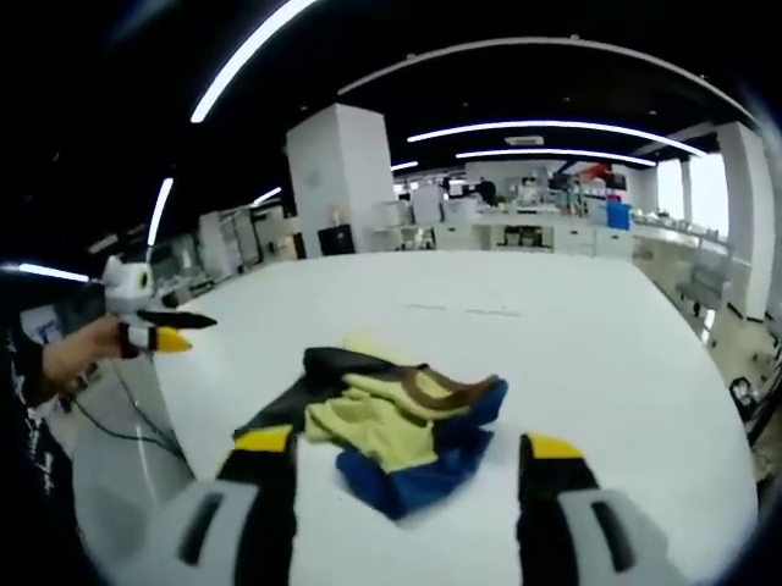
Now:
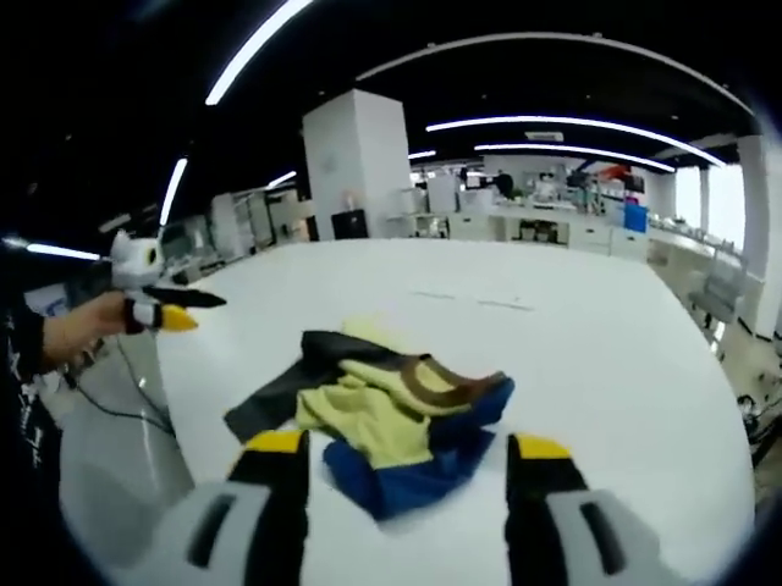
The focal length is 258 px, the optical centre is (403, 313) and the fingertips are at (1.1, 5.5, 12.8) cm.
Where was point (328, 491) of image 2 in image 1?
[342, 496]
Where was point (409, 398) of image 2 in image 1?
[412, 405]
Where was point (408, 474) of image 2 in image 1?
[417, 474]
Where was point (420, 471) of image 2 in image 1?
[427, 471]
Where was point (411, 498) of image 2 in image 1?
[421, 496]
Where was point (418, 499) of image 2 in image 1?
[427, 497]
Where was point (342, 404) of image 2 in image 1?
[349, 415]
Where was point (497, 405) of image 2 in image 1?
[493, 405]
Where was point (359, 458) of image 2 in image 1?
[371, 464]
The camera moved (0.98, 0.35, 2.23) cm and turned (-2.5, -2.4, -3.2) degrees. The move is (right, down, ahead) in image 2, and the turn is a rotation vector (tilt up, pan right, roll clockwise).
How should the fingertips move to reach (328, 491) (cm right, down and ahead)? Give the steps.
Match in image 1: (342, 496)
Lens distortion: too large to triangulate
Estimated depth ≈ 19.5 cm
Right of the camera ≈ -7.2 cm
Down from the camera ≈ 16.9 cm
Offset = (right, down, depth) − fingertips = (-7.2, 16.9, 19.5) − (1.1, 5.5, 12.8) = (-8.3, 11.4, 6.7) cm
Between the fingers? no
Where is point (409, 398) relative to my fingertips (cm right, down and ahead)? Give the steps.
Match in image 1: (412, 405)
Lens distortion: small
Without the rotation = (412, 405) rotated by (2.5, 2.4, 3.2) degrees = (418, 393)
Parallax in x = 418 − 409 = 9 px, too small to triangulate
Estimated depth ≈ 26.0 cm
Right of the camera ≈ 0.7 cm
Down from the camera ≈ 8.9 cm
Offset = (right, down, depth) − fingertips = (0.7, 8.9, 26.0) − (1.1, 5.5, 12.8) = (-0.4, 3.4, 13.2) cm
Between the fingers? no
